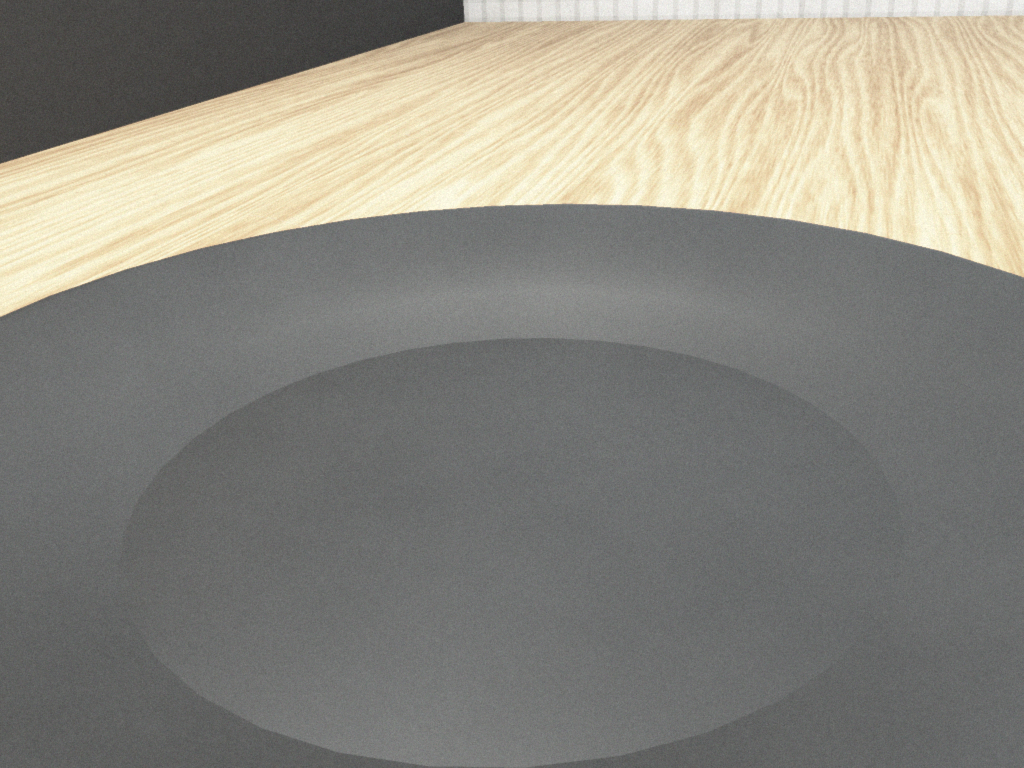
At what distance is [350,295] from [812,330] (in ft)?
0.386

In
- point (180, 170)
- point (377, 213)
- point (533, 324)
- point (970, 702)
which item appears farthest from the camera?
point (180, 170)

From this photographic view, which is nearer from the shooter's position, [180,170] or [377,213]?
[377,213]

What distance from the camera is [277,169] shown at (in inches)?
18.11

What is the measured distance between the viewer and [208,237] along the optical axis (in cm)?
36.3

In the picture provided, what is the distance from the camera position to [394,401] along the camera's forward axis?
224mm

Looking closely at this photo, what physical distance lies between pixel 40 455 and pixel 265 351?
63mm

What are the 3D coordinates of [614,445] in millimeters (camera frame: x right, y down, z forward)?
(21, 12, 201)

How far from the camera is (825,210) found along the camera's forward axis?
1.187ft

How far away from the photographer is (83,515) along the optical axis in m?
0.181

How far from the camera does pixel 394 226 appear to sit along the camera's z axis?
0.931 feet

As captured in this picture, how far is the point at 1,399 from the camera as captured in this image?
20.2 cm

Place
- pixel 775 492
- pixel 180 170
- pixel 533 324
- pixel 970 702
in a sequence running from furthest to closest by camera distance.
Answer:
pixel 180 170, pixel 533 324, pixel 775 492, pixel 970 702

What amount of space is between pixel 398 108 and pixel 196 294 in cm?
37.2

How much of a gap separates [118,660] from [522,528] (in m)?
0.068

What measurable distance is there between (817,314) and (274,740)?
0.532 feet

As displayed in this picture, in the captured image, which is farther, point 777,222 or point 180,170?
point 180,170

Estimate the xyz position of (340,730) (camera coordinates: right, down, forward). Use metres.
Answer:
(-0.023, 0.046, 0.133)

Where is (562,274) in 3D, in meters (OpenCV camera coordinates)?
(0.014, -0.030, 0.271)

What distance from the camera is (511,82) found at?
0.669 meters

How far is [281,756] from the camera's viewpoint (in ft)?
0.419

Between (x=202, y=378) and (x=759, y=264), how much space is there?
0.141 meters
